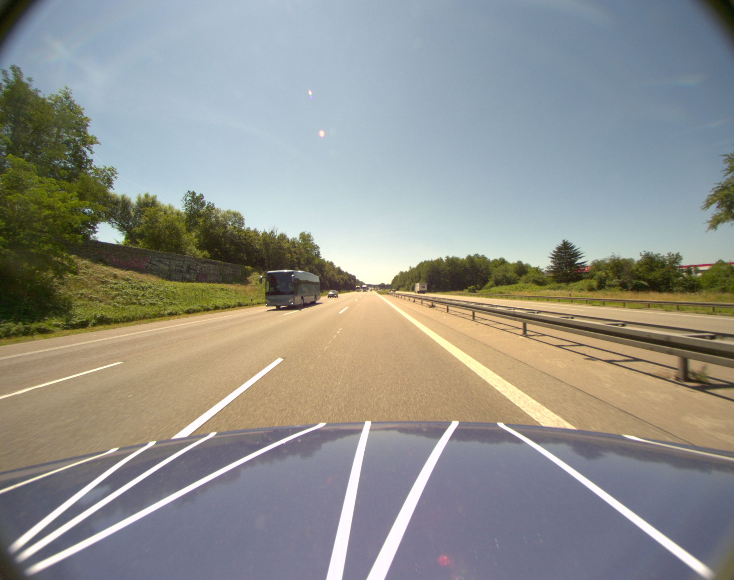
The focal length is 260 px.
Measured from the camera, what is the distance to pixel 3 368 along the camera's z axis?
20.9 feet

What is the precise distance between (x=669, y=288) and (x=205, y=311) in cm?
8851

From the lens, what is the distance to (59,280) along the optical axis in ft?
47.2

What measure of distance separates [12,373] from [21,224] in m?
13.7

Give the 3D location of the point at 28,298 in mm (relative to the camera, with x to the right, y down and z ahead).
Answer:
(-18049, 298, 13700)

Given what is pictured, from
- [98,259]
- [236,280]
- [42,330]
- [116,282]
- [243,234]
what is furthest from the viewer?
[243,234]

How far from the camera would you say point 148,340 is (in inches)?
380

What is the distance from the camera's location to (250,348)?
7.65 meters

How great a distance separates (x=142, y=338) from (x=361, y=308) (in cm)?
1405

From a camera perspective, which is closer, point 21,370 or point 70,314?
point 21,370

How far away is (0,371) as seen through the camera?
604 centimetres

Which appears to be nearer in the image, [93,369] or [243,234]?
[93,369]

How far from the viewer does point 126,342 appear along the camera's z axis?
9.28m

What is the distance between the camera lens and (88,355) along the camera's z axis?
7492 mm

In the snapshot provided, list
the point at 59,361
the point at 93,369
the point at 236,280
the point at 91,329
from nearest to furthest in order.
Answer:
the point at 93,369
the point at 59,361
the point at 91,329
the point at 236,280

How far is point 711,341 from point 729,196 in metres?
35.9

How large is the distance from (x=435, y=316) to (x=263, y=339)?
914 centimetres

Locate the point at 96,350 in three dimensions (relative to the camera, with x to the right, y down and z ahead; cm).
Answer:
(-856, 182, 813)

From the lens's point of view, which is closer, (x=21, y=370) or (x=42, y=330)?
(x=21, y=370)

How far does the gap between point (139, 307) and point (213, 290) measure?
1110 centimetres

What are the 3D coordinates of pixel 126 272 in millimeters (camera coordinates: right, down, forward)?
(-20420, -1720, 21725)

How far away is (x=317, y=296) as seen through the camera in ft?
103

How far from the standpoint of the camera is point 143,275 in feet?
74.4
